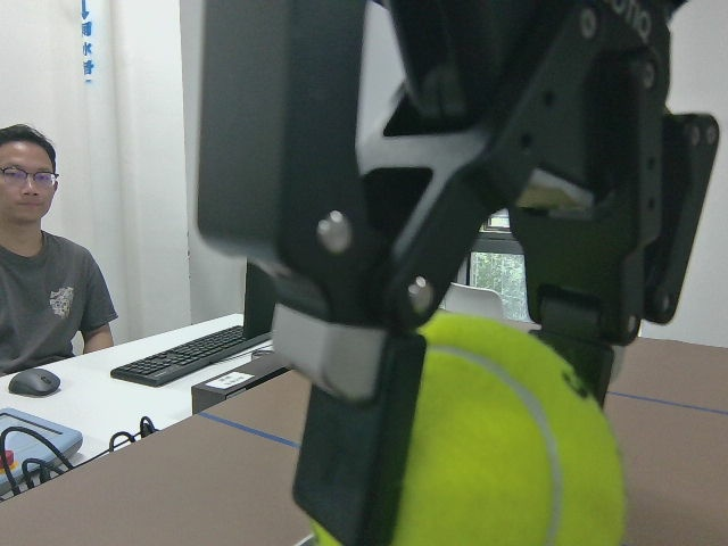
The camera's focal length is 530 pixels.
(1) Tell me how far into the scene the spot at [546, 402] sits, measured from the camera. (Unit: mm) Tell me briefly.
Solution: Roughly 98 mm.
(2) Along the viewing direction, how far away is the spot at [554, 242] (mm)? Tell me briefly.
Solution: The depth is 141 mm.
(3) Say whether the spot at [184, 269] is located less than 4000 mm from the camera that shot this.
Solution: Yes.
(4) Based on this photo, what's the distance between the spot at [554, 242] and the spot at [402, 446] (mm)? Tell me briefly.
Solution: About 77 mm, straight-line.
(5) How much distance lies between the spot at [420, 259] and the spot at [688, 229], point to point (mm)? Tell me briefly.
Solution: roughly 103 mm
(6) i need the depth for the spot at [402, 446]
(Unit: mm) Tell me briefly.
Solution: 91 mm.
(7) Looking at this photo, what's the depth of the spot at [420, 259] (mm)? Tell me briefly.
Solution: Approximately 85 mm.
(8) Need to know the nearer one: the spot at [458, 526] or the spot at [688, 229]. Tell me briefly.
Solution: The spot at [458, 526] is nearer.
